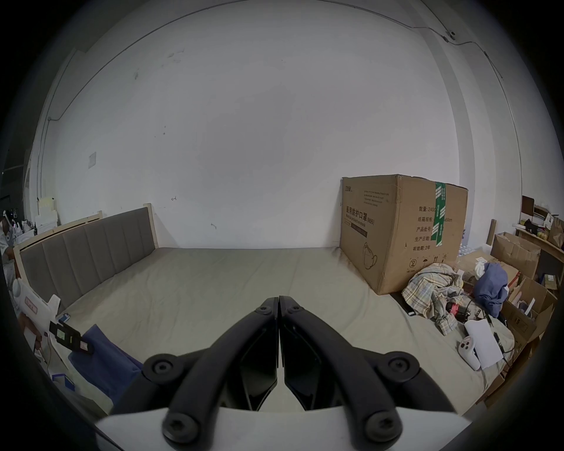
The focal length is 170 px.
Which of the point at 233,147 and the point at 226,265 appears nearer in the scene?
the point at 226,265

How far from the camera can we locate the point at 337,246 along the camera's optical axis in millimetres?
1184

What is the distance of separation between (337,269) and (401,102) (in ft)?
4.690

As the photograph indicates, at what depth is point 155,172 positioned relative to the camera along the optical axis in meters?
1.065

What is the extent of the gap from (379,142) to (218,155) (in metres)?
1.165

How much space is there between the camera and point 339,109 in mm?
953

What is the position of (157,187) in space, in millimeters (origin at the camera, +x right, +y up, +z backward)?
(-1020, 316, -1096)

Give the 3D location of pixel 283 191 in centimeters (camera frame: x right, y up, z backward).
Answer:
(0.6, 23.1, -111.0)

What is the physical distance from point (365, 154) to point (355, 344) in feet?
3.727

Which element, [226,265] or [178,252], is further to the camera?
[178,252]

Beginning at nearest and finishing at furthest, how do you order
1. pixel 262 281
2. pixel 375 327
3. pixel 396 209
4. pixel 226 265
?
pixel 375 327
pixel 396 209
pixel 262 281
pixel 226 265

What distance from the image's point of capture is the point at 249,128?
1003 millimetres

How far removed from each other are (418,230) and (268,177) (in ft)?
3.003

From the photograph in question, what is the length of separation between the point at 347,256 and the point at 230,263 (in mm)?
737

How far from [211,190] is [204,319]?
880mm

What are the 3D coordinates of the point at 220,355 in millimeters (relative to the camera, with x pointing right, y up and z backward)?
(-24, -50, -49)

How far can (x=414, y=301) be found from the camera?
0.466 meters

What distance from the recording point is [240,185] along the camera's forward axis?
1100 mm

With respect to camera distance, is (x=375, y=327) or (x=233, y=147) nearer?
(x=375, y=327)

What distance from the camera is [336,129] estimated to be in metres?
0.994

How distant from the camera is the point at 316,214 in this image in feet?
3.753

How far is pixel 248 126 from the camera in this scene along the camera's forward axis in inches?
39.37

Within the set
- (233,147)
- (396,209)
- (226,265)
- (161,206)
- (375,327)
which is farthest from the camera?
(161,206)
